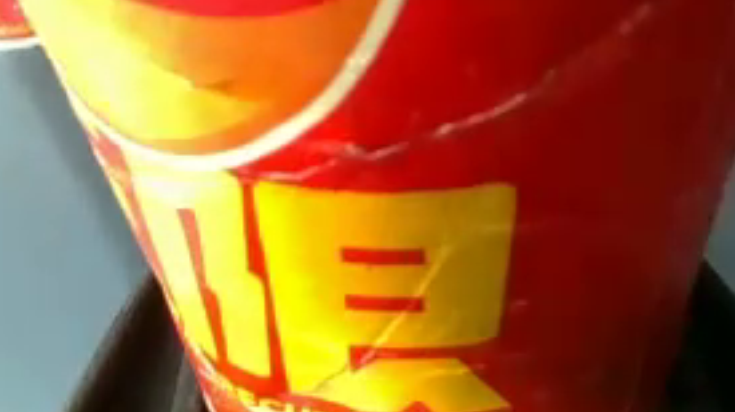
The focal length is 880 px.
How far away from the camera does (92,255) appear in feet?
0.895

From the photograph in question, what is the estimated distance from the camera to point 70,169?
0.968 ft

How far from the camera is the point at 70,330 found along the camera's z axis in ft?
0.839

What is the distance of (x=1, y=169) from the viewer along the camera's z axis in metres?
0.296

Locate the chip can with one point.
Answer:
[394,218]

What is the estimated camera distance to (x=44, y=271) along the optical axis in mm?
269
